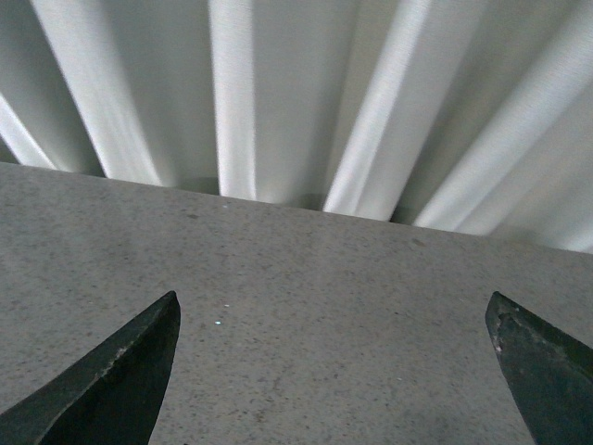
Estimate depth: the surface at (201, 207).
459 millimetres
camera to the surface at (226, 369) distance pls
336 millimetres
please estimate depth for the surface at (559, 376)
76 millimetres
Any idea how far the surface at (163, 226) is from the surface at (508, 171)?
385 millimetres
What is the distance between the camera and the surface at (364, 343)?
366 millimetres
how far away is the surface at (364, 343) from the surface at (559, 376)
302 millimetres
